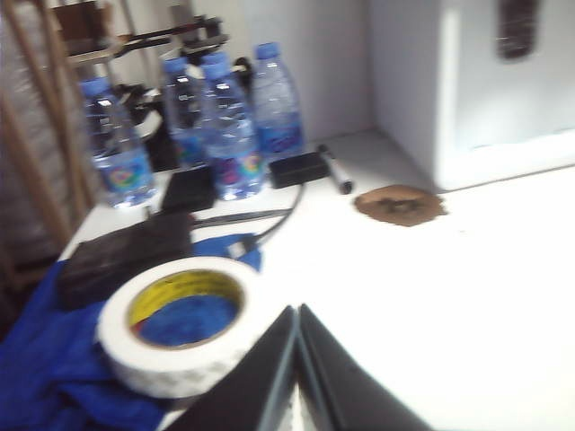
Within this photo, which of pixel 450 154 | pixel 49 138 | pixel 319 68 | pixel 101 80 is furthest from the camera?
pixel 49 138

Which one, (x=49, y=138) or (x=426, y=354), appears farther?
(x=49, y=138)

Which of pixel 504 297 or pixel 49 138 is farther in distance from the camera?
pixel 49 138

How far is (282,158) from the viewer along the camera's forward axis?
0.588 m

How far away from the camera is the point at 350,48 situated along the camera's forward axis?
1.971ft

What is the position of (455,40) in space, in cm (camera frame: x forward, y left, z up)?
(36.7, -14.5, 15.9)

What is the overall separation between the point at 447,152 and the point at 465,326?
0.202 metres

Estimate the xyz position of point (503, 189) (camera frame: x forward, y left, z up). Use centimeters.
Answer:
(43.6, -22.4, 2.9)

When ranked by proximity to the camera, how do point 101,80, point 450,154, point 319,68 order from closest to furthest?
point 450,154
point 101,80
point 319,68

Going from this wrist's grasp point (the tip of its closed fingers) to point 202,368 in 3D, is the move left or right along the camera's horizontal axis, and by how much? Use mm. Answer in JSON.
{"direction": "left", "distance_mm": 47}

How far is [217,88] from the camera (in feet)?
1.557

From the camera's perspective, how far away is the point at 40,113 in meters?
1.642

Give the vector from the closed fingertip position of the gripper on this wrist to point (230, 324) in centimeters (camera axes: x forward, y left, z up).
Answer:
(16.8, 3.3, -3.1)

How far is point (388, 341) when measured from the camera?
29.4cm

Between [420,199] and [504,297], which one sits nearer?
[504,297]

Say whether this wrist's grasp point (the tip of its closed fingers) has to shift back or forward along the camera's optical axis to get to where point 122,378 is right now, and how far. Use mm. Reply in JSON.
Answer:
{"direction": "forward", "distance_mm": 152}

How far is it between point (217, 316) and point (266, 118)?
336 millimetres

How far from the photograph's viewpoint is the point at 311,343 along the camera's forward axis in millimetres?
106

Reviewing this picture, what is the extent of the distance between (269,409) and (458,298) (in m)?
0.268

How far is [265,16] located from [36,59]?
1.419 m

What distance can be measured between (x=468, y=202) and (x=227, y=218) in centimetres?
27.0

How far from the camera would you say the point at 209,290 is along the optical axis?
0.332 m

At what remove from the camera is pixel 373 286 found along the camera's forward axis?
34.5 centimetres

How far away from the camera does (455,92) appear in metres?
0.394

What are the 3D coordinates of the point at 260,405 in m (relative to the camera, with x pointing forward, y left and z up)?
(0.082, 0.007, -0.038)

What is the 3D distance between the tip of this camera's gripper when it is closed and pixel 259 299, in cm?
18.8

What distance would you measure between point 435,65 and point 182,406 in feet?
1.209
